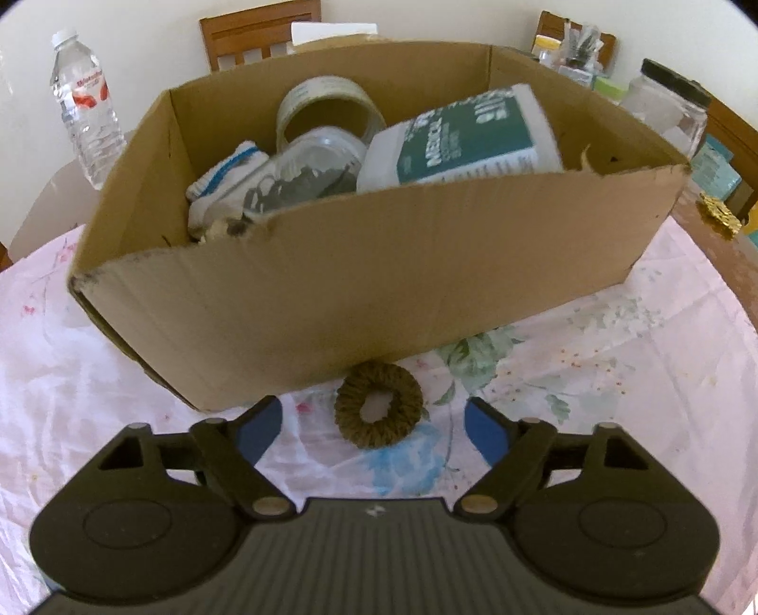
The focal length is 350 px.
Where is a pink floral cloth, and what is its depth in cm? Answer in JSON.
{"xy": [616, 379], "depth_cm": 16.7}
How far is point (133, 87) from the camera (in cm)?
76.8
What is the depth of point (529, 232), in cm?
11.7
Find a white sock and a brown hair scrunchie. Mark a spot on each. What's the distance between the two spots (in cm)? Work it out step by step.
White sock: at (228, 178), depth ≈ 21.2 cm
Brown hair scrunchie: at (378, 410), depth ≈ 16.1 cm
Difference across the image ≈ 17.1 cm
Depth difference = 21.2 − 16.1 = 5.1 cm
Total distance = √(difference across the image² + depth difference²) = √(17.1² + 5.1²) = 17.8 cm
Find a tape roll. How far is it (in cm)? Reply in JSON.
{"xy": [327, 111], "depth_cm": 23.0}
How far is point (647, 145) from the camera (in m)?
0.15
